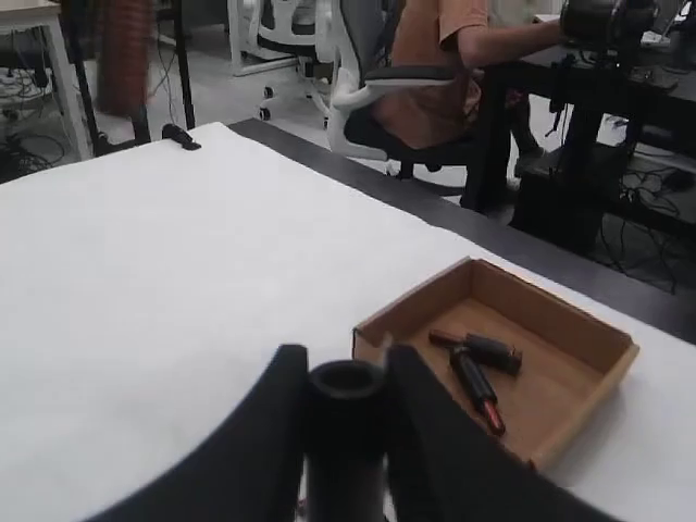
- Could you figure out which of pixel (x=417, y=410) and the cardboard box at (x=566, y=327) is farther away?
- the cardboard box at (x=566, y=327)
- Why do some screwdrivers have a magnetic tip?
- A magnetic tip holds steel screws in place so they are less likely to drop while being driven.
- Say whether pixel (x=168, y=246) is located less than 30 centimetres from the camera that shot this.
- no
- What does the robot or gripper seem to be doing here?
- It seems to be handling a dark object at a white table, next to an open box holding some tools.
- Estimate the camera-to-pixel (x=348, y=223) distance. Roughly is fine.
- around 61 centimetres
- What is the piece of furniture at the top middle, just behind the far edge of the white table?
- It is an office chair with a light frame and armrests.
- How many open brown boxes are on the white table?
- Just one.
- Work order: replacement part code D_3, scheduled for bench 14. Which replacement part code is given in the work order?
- D_3
